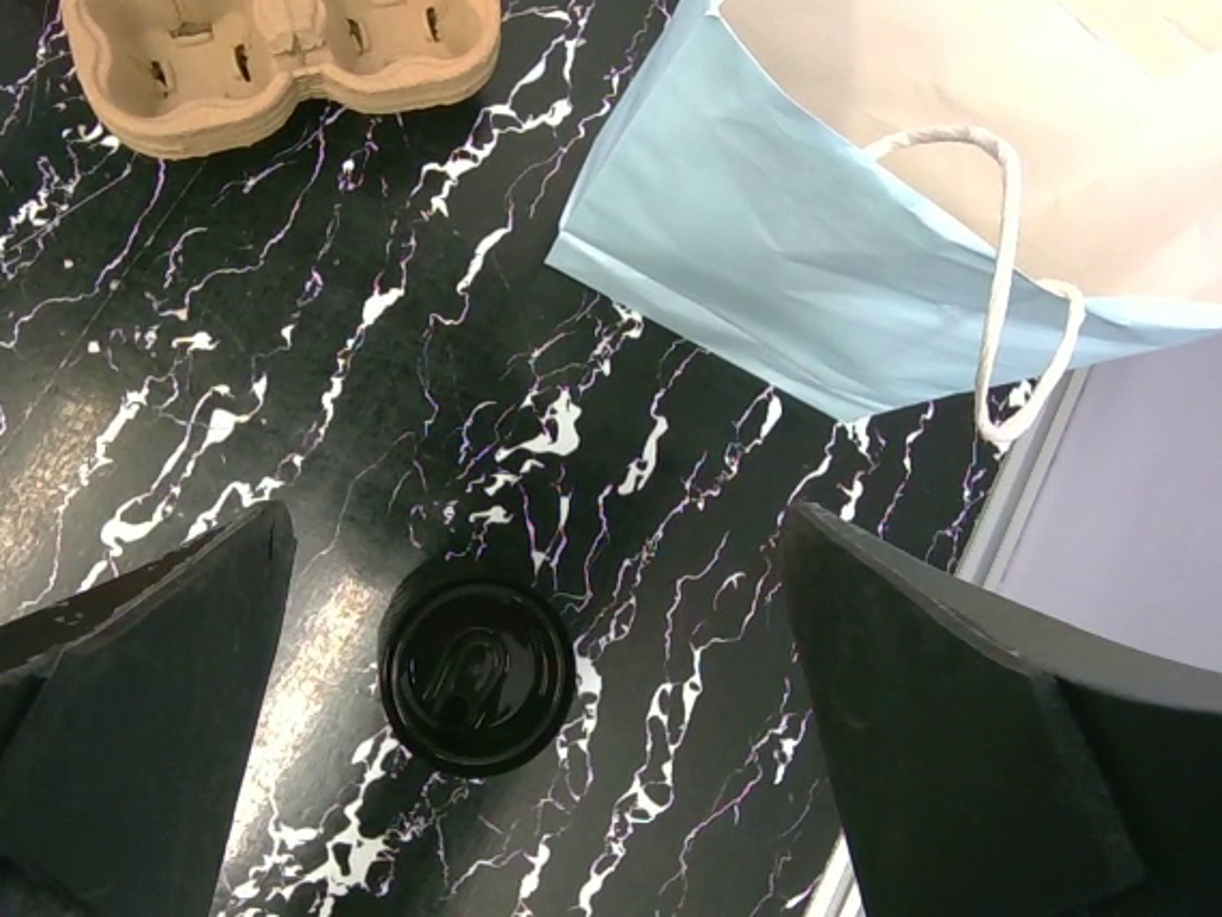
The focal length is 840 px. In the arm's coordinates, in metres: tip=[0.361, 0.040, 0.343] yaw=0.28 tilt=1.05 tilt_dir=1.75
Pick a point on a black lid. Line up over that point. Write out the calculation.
Black lid: pixel (479, 679)
Spot straight below the gripper: (438, 543)
Error right in the image ≈ 0.017 m
Error up in the image ≈ -0.065 m
Image right, in the arm's axes = (cos(yaw), sin(yaw)) = (cos(0.28), sin(0.28)) = (0.961, 0.276)
Image up, in the arm's axes = (-sin(yaw), cos(yaw)) = (-0.276, 0.961)
Move = error right · image right + error up · image up = 0.017 · (0.961, 0.276) + (-0.065) · (-0.276, 0.961) = (0.034, -0.058) m
New position = tip + move = (0.361, 0.040) + (0.034, -0.058) = (0.395, -0.018) m
Distance to move = √(0.034² + (-0.058)²) = 0.067 m
Lined up to begin with (within 0.02 m)? 0.067 ≥ 0.02, so no
